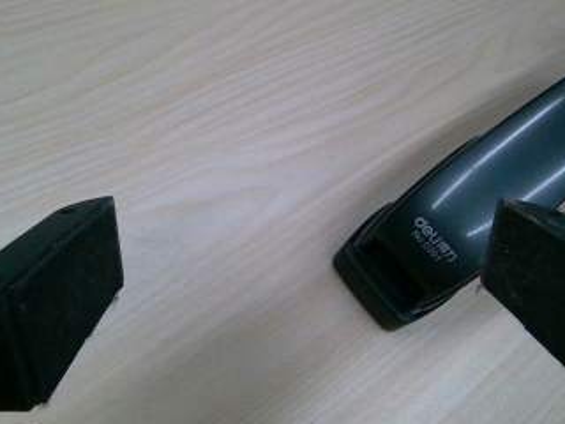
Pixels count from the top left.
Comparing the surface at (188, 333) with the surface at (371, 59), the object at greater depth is the surface at (371, 59).
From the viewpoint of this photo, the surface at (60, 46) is 22 cm away.
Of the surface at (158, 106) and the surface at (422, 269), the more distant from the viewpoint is the surface at (158, 106).
